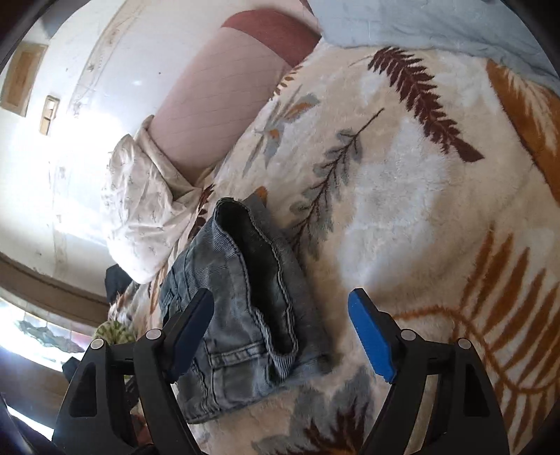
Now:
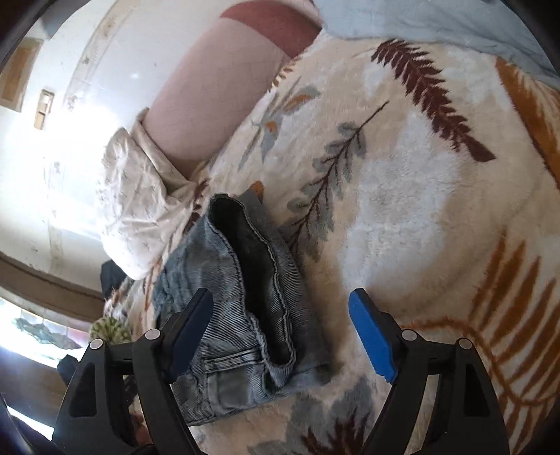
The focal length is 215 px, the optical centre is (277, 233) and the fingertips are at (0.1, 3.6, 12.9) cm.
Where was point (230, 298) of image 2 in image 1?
[237, 294]
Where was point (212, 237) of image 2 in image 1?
[219, 237]
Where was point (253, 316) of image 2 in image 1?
[258, 311]
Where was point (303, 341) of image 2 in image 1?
[304, 333]
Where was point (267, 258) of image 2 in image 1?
[271, 258]
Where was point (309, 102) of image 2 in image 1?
[310, 109]
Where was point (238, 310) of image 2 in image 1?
[244, 305]
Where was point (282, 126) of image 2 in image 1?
[284, 134]
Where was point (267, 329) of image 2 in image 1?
[271, 322]
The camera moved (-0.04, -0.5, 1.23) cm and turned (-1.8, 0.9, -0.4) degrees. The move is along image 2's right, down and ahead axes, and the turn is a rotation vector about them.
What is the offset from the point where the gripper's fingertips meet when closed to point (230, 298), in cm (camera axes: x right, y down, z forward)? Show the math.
In image 1: (237, 294)
Lens distortion: small
Corrected for the turn = (237, 294) rotated by (1.8, -0.9, 0.4) degrees = (233, 287)
Shift in y = 287 - 298 = -11 px
Pixels from centre = 287 - 233 = 54 px
Depth = (focal length · move down - pixels from centre · move ahead) / shift = (215 · (-0.5) - 54 · 1.23) / (-11) = (-107.5 - 66.42) / (-11) = -173.92 / (-11) = 15.8 cm
Right of the camera ≈ -3.6 cm
Down from the camera ≈ 5.0 cm
Offset = (right, down, depth) - fingertips = (-3.6, 5.0, 15.8) - (0.1, 3.6, 12.9) = (-3.7, 1.4, 2.9) cm
Between the fingers? no
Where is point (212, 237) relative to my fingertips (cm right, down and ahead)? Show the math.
In image 1: (219, 237)
Lens distortion: small
Corrected for the turn = (219, 237) rotated by (1.8, -0.9, 0.4) degrees = (215, 230)
Shift in y = 230 - 237 = -7 px, too small to triangulate
Depth by eye ≈ 17.5 cm
Right of the camera ≈ -5.5 cm
Down from the camera ≈ 0.3 cm
Offset = (right, down, depth) - fingertips = (-5.5, 0.3, 17.5) - (0.1, 3.6, 12.9) = (-5.6, -3.3, 4.6) cm
Between the fingers? no
